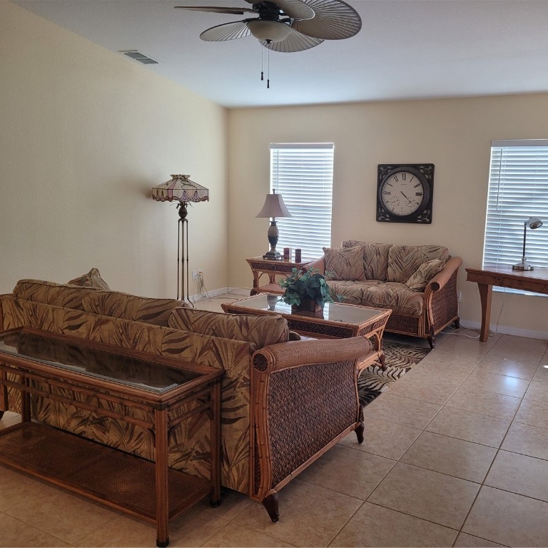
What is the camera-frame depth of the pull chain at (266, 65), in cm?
384.0
